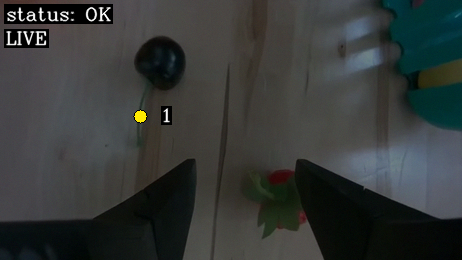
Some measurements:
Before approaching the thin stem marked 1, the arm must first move 5.8 cm left and 1.8 cm up.
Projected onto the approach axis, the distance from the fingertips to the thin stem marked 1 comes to 2.3 cm.
